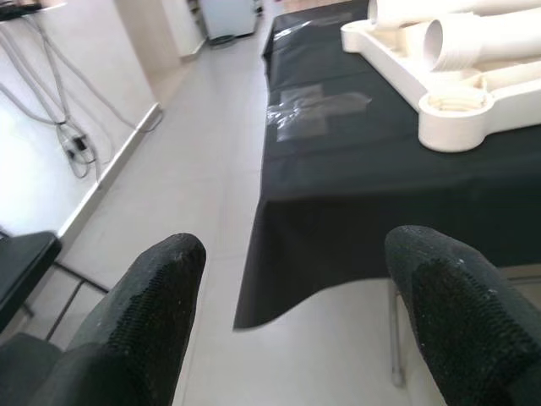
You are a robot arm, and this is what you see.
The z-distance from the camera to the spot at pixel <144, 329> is 6.4 cm.
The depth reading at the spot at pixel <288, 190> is 31.2 cm.
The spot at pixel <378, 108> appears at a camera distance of 39.4 cm.
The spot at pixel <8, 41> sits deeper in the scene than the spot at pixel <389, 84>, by 79.9 cm.
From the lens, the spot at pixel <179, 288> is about 7.9 cm away.
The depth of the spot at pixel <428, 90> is 33.2 cm.
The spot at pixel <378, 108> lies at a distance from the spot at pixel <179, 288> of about 37.0 cm.
